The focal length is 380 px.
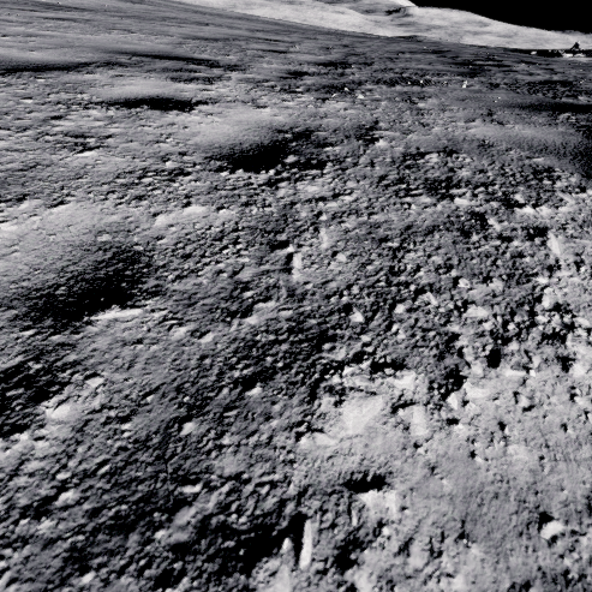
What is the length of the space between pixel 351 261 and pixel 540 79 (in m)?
6.31

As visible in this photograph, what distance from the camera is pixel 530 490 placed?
2.79ft

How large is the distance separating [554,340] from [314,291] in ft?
2.42

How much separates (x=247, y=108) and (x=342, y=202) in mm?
1535

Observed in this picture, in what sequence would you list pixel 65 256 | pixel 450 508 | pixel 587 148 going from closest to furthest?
pixel 450 508, pixel 65 256, pixel 587 148

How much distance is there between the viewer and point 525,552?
759 millimetres

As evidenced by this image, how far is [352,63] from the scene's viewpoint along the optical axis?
5.92 metres

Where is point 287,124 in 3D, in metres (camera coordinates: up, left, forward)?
(1.23, 0.07, 2.71)

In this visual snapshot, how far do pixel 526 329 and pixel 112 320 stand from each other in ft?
4.07

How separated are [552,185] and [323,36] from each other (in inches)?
419

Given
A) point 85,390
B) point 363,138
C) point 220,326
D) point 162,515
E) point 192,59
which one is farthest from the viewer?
point 192,59

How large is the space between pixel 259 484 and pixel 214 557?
148 mm

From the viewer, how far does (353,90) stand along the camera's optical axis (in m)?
3.84

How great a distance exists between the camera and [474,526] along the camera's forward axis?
0.78m

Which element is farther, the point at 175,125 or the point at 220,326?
the point at 175,125

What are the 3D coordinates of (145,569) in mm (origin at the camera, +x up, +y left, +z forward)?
(-467, 258, 653)

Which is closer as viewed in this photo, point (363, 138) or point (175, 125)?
point (175, 125)

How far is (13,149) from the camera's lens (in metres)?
1.74

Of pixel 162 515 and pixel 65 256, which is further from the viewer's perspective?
pixel 65 256

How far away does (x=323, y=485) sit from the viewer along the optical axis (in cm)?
80

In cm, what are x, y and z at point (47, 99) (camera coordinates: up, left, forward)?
(125, 158, 233)

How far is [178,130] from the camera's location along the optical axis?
7.48ft

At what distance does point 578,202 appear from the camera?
202 centimetres
